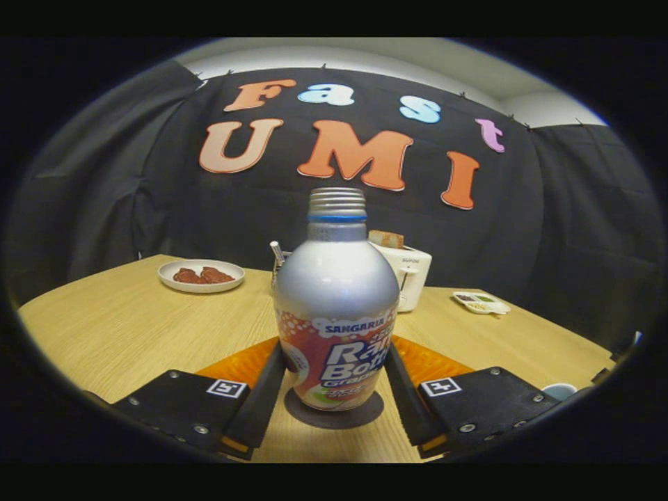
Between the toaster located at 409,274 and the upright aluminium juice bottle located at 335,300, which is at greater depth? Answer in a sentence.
The toaster is deeper.
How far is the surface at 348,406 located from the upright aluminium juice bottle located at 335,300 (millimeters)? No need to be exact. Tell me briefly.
About 100 millimetres.
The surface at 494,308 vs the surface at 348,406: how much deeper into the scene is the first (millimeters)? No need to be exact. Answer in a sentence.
The surface at 494,308 sits 384 millimetres further back.
